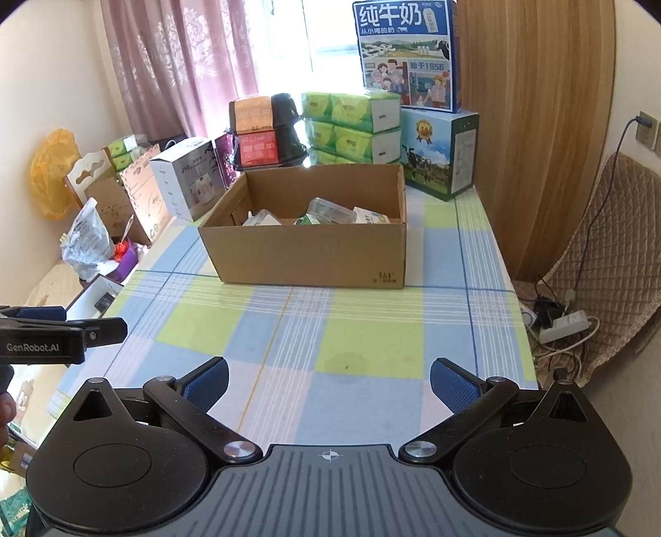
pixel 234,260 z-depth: 517 mm.
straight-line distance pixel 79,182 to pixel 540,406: 1830 mm.
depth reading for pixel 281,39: 1307 mm.
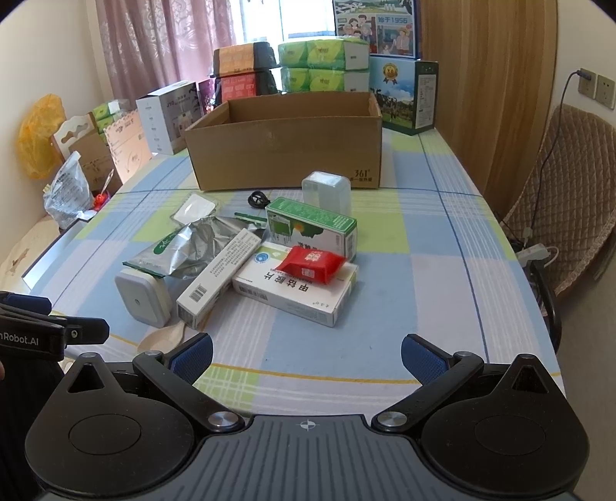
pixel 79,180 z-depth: 980 mm.
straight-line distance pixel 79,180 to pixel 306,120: 1224 mm.
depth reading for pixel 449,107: 725 mm.
